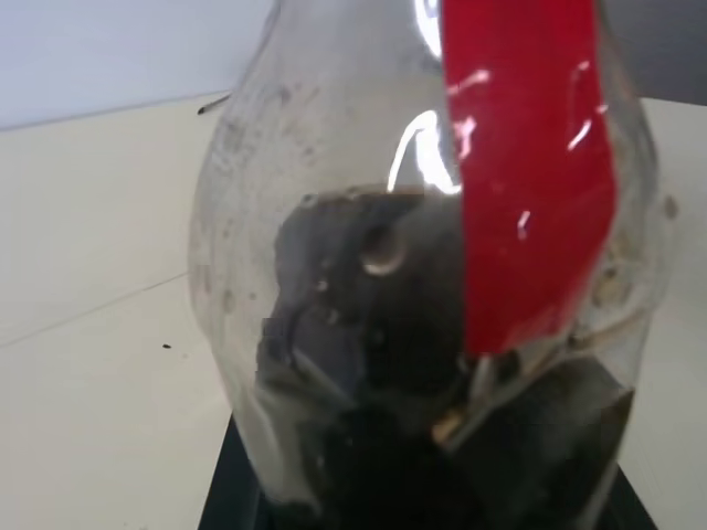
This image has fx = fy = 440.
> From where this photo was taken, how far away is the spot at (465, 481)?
about 62 mm
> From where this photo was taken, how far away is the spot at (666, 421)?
about 152 mm
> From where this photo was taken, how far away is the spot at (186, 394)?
about 166 mm
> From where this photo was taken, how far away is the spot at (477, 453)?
about 69 mm
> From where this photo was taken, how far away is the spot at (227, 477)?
about 66 mm
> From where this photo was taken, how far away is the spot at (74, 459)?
about 143 mm
